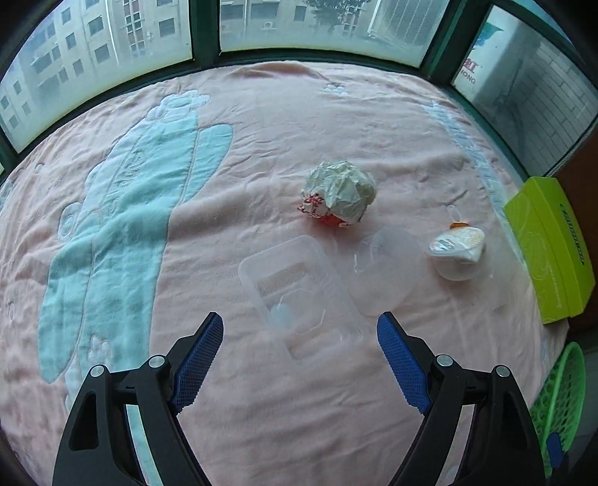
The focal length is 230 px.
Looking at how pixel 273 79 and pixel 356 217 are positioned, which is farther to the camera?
pixel 273 79

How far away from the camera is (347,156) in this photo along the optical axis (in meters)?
0.239

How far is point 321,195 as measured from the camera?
0.164 m

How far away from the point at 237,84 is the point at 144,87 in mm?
206

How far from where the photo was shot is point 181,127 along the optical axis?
236mm

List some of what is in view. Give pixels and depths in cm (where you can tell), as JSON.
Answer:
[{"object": "clear round lid", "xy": [384, 272]}, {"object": "crumpled paper wrapper", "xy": [338, 190], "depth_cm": 15.0}, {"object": "pink blanket", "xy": [261, 131], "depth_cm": 24.2}, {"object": "clear plastic tray", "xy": [295, 288]}, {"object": "small sauce cup", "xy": [458, 247], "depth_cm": 16.2}]

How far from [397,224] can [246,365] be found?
0.183 meters

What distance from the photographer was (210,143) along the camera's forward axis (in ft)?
0.747

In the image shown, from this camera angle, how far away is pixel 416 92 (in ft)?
1.214

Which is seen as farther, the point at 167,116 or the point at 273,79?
the point at 273,79

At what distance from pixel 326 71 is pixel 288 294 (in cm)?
42.4

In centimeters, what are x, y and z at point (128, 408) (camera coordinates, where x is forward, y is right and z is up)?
(11.6, -13.7, -12.4)

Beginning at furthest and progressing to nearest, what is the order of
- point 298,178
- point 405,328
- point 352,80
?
point 352,80
point 298,178
point 405,328

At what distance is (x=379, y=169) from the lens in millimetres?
236

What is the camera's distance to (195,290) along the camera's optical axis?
164mm

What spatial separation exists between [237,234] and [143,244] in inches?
3.51

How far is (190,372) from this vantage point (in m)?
0.072

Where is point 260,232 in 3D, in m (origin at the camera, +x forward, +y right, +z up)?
(0.189, -0.031, 0.018)
